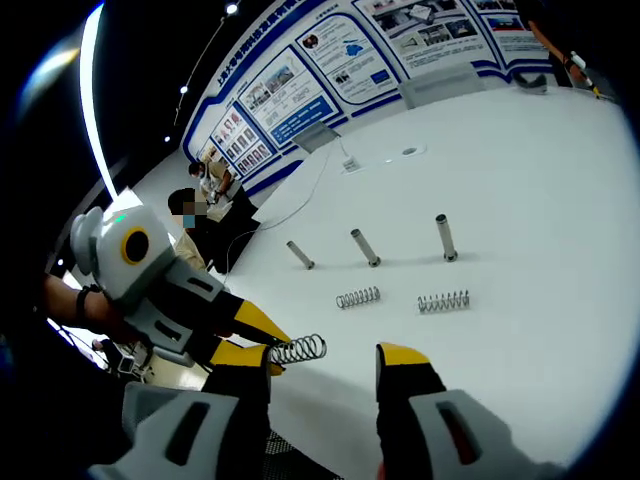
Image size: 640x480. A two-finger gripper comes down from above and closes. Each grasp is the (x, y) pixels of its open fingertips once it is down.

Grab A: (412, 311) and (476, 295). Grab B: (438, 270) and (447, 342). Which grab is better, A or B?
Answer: A

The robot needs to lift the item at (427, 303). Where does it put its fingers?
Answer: [[408, 301], [481, 300]]

